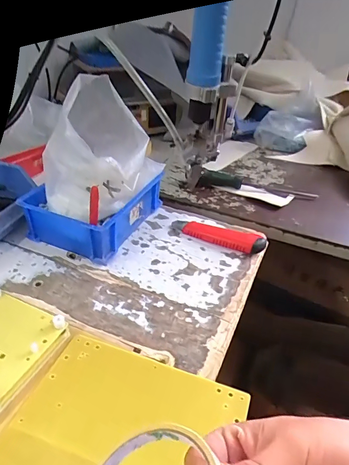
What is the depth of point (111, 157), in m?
0.442
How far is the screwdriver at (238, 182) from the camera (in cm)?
70.4
